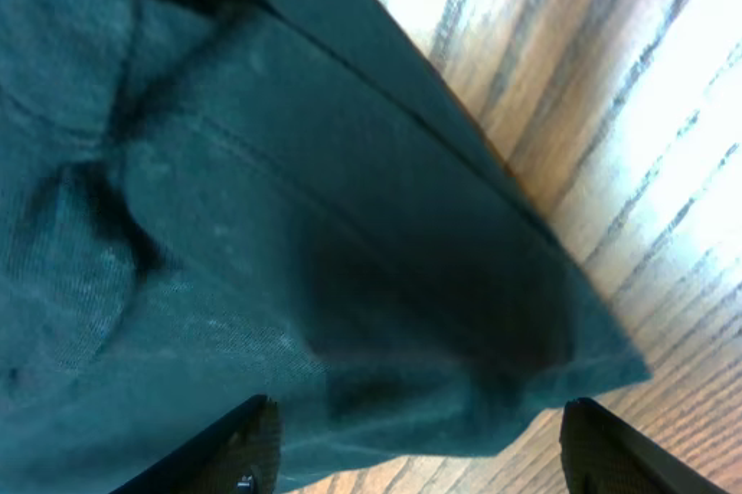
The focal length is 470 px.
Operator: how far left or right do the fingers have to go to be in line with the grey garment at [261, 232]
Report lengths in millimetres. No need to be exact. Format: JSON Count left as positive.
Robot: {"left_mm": 34}
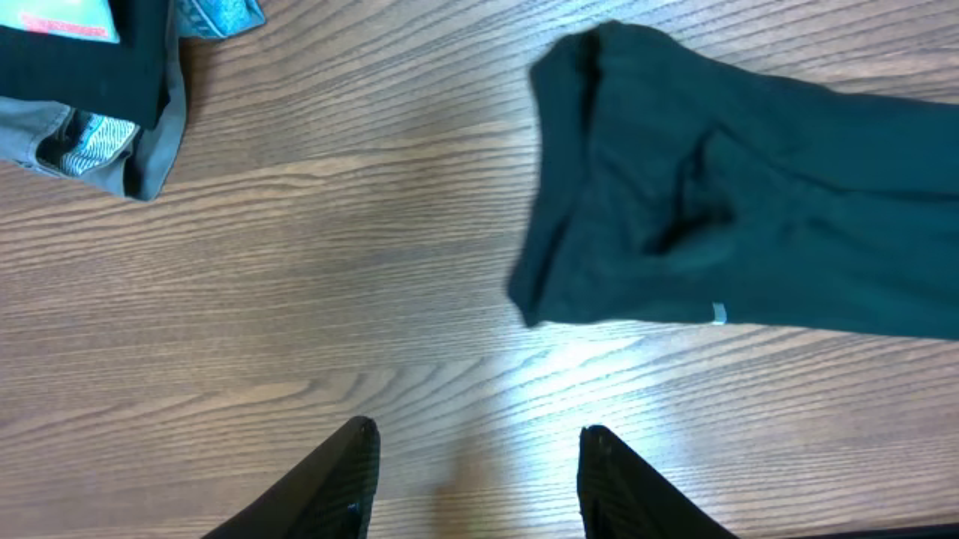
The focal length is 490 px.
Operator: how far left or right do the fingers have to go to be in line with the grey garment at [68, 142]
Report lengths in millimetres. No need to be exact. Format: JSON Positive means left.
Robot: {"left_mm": 230}
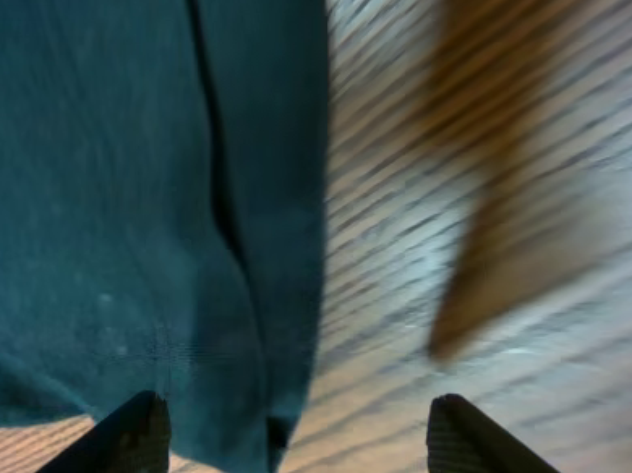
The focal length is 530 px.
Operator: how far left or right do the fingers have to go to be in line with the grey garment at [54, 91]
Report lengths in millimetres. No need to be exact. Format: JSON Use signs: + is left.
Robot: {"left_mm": 40}
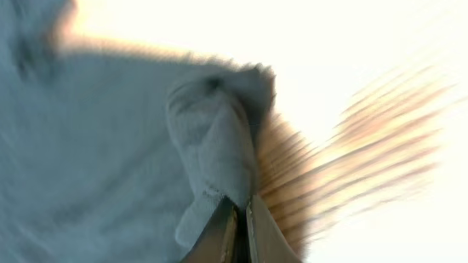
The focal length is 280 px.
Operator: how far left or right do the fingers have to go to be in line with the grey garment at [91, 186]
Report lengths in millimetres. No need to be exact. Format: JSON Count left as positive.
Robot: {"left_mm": 125}
